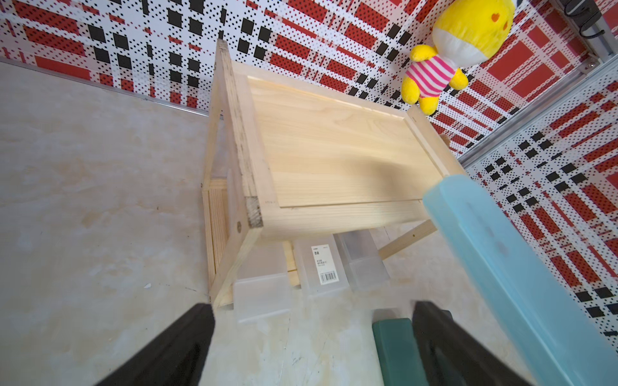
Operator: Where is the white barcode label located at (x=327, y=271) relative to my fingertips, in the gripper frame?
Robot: 23 mm to the right / 166 mm down / 183 mm forward
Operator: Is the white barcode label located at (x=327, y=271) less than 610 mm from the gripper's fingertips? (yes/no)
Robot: Yes
